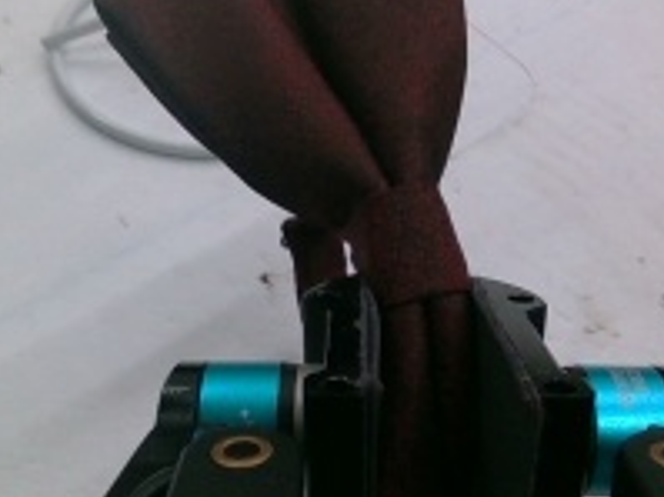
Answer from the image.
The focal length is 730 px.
Q: Can you tell how far pixel 375,215 is from the camera? (in meters)
A: Approx. 0.115 metres.
Q: Tell me the distance from the camera to pixel 151,445. (in meters)
A: Approx. 0.080 metres.
Q: Need the closer of pixel 368,371 and pixel 625,25 to the camera.
A: Pixel 368,371.
Q: distance between pixel 625,25 and pixel 348,435? (in meters)
A: Approx. 0.345 metres.
Q: what is distance of pixel 268,31 to the camera
(in meters)
A: Approx. 0.116 metres.
Q: the depth at pixel 348,435? (in meters)
A: Approx. 0.079 metres.
Q: Is pixel 225,478 more than 0.027 metres from where the picture was taken? Yes or no?
A: Yes.
